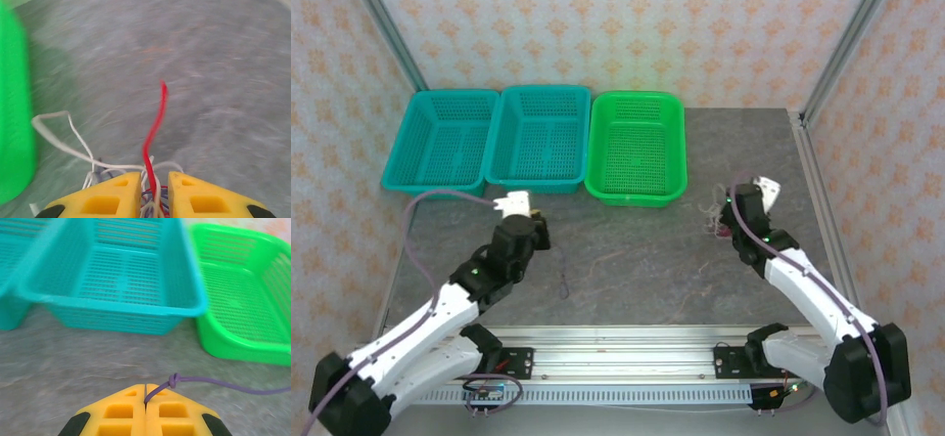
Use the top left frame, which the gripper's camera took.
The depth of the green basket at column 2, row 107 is 0.200 m.
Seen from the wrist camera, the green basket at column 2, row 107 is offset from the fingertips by 0.142 m left.
